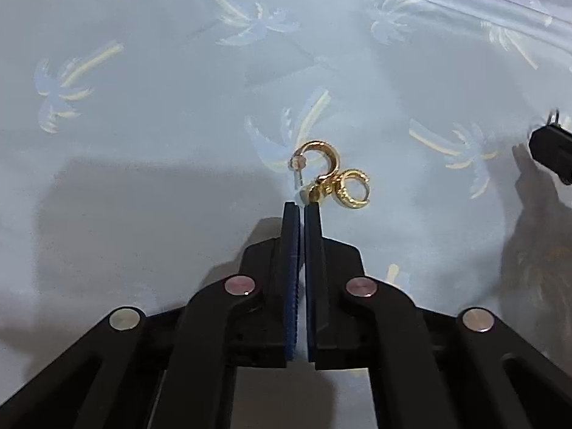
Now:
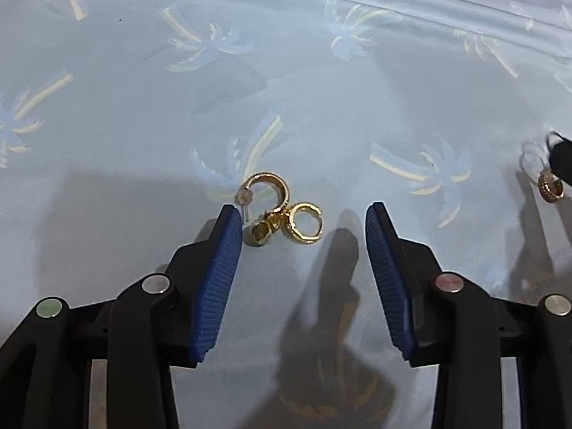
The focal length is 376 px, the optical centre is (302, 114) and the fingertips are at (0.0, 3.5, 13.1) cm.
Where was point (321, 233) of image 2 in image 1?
[369, 198]
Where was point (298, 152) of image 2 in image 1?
[345, 125]
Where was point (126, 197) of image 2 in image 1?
[183, 163]
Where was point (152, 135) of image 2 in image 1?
[206, 104]
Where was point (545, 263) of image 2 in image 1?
[563, 239]
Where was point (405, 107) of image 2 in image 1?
[439, 89]
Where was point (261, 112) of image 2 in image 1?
[310, 86]
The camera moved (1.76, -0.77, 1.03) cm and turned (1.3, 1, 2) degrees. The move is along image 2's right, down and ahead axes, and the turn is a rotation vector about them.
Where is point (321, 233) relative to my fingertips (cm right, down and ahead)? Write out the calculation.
Same point in image 1: (369, 198)
Lens distortion: small
Corrected for the turn = (369, 198) rotated by (-1.3, -1, -2) degrees = (366, 204)
Disparity in x = 366 - 321 = 45 px
Pixels from centre = 366 - 302 = 64 px
Depth = (focal length * move right - pixels from centre * move ahead) / disparity = (376 * 1.76 - 64 * 1.03) / 45 = (661.76 - 65.92) / 45 = 595.84 / 45 = 13.2 cm
Right of the camera = (x - centre x) * depth / focal length = (321 - 302) * 13.2 / 376 = 0.7 cm
Down from the camera = (y - centre y) * depth / focal length = (233 - 114) * 13.2 / 376 = 4.2 cm
Offset = (right, down, depth) - fingertips = (0.7, 4.2, 13.2) - (0.0, 3.5, 13.1) = (0.7, 0.7, 0.1) cm
Would the fingertips close on that exact spot? yes
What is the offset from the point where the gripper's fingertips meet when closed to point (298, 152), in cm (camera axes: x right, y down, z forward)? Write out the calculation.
Same point in image 1: (345, 125)
Lens distortion: small
Corrected for the turn = (345, 125) rotated by (-1.3, -1, -2) degrees = (339, 132)
Disparity in x = 339 - 298 = 41 px
Pixels from centre = 339 - 302 = 37 px
Depth = (focal length * move right - pixels from centre * move ahead) / disparity = (376 * 1.76 - 37 * 1.03) / 41 = (661.76 - 38.11) / 41 = 623.65 / 41 = 15.2 cm
Right of the camera = (x - centre x) * depth / focal length = (298 - 302) * 15.2 / 376 = -0.2 cm
Down from the camera = (y - centre y) * depth / focal length = (152 - 114) * 15.2 / 376 = 1.5 cm
Offset = (right, down, depth) - fingertips = (-0.2, 1.5, 15.2) - (0.0, 3.5, 13.1) = (-0.2, -2.0, 2.1) cm
Would the fingertips close on that exact spot? no
